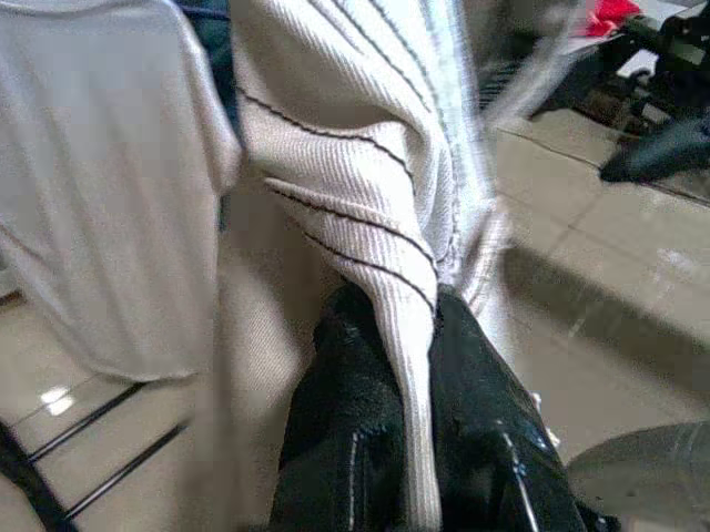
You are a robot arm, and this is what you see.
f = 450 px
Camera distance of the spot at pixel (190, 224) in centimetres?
64.6

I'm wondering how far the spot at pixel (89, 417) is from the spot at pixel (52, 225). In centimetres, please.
51.6

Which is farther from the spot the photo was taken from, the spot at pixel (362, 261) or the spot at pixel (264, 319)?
spot at pixel (264, 319)

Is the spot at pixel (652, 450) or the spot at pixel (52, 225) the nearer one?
spot at pixel (652, 450)

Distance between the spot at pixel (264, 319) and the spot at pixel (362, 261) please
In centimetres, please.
4.2

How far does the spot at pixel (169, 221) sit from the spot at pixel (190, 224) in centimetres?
2.9

